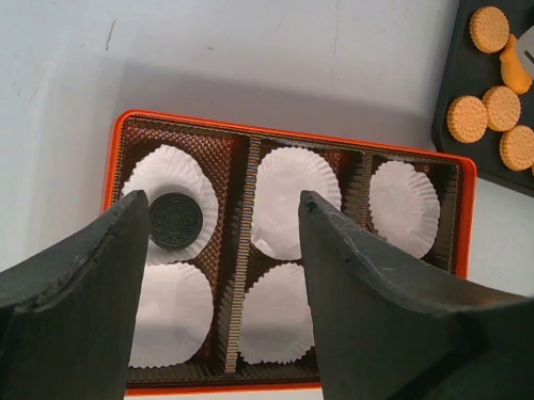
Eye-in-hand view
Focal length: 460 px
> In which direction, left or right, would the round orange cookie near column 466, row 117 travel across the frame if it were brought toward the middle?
Left.
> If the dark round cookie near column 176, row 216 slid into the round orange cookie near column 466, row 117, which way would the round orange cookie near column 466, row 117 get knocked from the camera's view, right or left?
Right.
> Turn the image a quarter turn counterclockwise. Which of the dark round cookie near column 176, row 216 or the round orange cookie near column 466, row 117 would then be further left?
The round orange cookie.
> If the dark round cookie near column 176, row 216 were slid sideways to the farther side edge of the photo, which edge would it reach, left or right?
Right.
